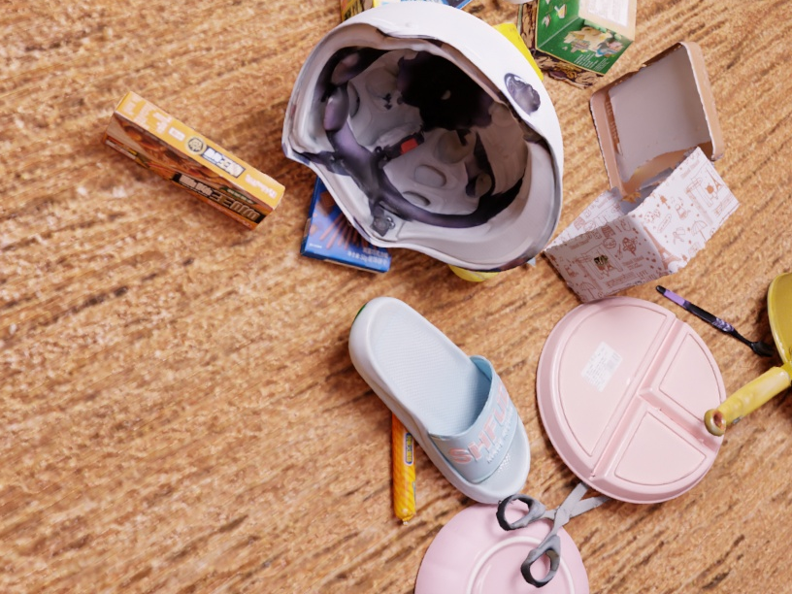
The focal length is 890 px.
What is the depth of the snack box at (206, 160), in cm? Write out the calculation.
Edges: (113, 113), (272, 211)
Physical span across the line of sight: about 16.6 cm
Apparent span = sqrt((272 - 113)^2 + (211 - 113)^2) = 187 px
Distance from the camera = focal length * physical span / apparent span = 890 * 16.6 / 187 = 79.0 cm
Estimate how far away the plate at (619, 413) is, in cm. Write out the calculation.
Edges: (630, 297), (630, 502)
Physical span across the line of sight: about 22.2 cm
Apparent span = 502 - 297 = 205 px
Distance from the camera = focal length * physical span / apparent span = 890 * 22.2 / 205 = 96.4 cm
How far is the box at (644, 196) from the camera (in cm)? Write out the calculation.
Edges: (696, 44), (585, 302)
Physical span across the line of sight: about 30.5 cm
Apparent span = sqrt((696 - 585)^2 + (302 - 44)^2) = 281 px
Distance from the camera = focal length * physical span / apparent span = 890 * 30.5 / 281 = 96.6 cm
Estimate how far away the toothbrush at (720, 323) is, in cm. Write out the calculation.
Edges: (656, 289), (774, 354)
Physical span across the line of sight: about 16.4 cm
Apparent span = sqrt((774 - 656)^2 + (354 - 289)^2) = 135 px
Distance from the camera = focal length * physical span / apparent span = 890 * 16.4 / 135 = 108.1 cm
